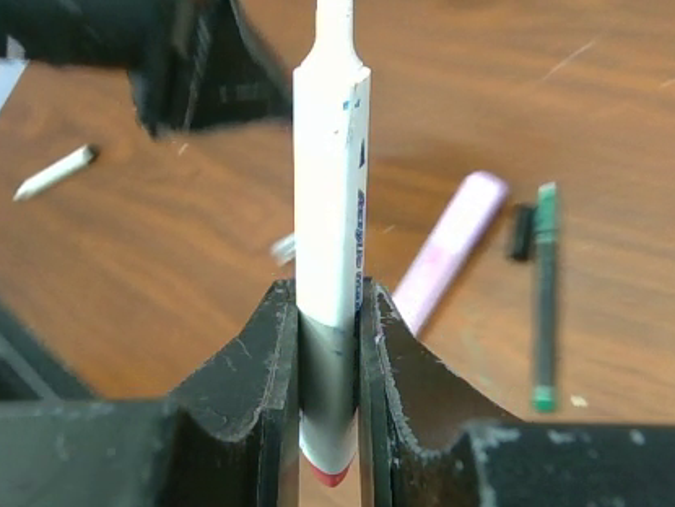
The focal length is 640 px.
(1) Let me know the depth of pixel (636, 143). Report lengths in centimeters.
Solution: 33.3 cm
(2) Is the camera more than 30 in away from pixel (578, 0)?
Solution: no
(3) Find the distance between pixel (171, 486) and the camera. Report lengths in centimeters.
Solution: 4.3 cm
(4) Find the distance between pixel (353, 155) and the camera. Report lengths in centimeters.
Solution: 10.4 cm
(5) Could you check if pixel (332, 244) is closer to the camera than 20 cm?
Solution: yes
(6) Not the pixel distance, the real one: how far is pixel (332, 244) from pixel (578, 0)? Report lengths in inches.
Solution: 13.3 in
